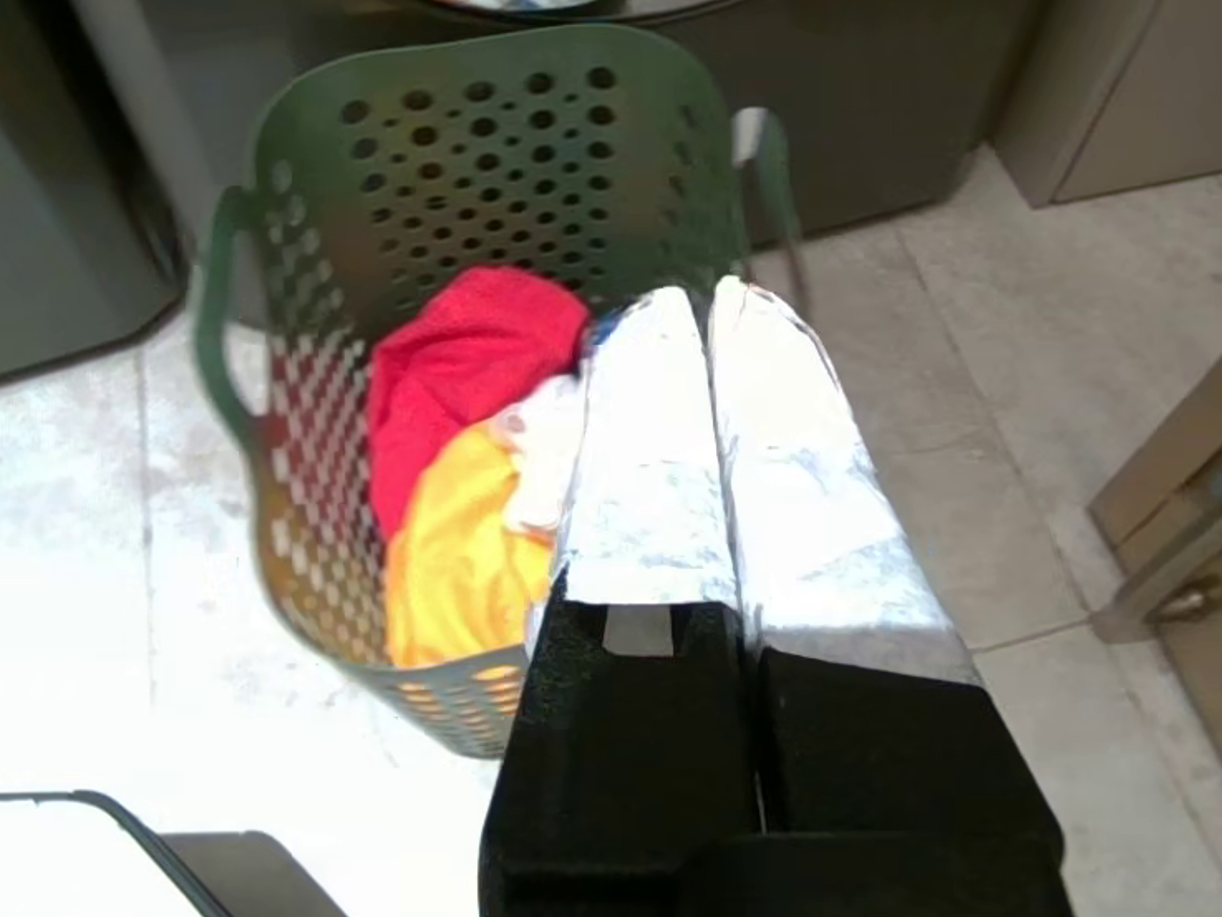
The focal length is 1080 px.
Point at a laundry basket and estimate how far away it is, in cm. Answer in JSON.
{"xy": [524, 148], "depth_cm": 72.2}
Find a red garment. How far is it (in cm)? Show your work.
Position in the image: (488, 339)
Opposite edges: (370, 454), (552, 282)
Span in the image = √((552 − 370)² + (454 − 282)²) = 250 px
Physical span ≈ 17.9 cm
Depth = focal length × physical span ÷ span in the image = 1080 × 17.9 ÷ 250 = 77.3 cm
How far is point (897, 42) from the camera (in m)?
0.774
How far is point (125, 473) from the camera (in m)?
0.826
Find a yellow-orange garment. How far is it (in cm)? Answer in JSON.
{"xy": [466, 567], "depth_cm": 68.5}
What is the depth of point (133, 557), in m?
0.790
